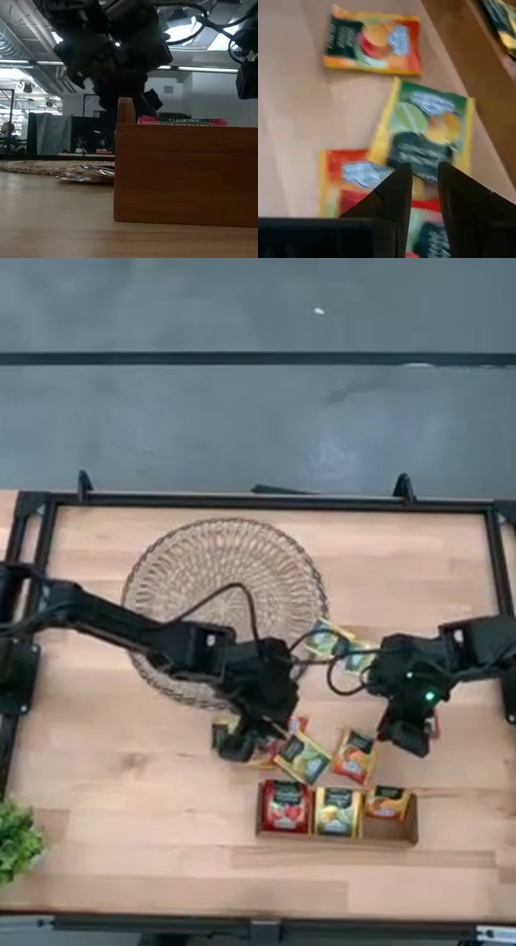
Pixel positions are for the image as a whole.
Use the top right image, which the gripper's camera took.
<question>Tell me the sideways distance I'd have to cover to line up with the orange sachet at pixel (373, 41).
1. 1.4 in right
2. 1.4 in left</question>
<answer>2. 1.4 in left</answer>
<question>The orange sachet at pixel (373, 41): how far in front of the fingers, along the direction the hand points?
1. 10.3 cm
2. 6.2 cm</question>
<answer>1. 10.3 cm</answer>
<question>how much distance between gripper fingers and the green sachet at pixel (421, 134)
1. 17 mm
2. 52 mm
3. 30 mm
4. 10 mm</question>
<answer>2. 52 mm</answer>
